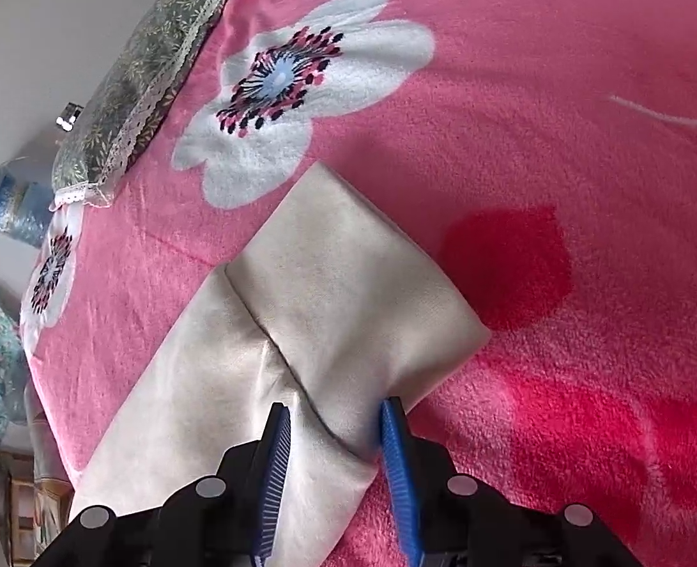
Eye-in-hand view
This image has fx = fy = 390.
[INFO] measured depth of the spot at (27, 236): 48 inches
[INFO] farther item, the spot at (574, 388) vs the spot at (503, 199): the spot at (503, 199)
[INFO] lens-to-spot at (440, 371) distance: 5 inches
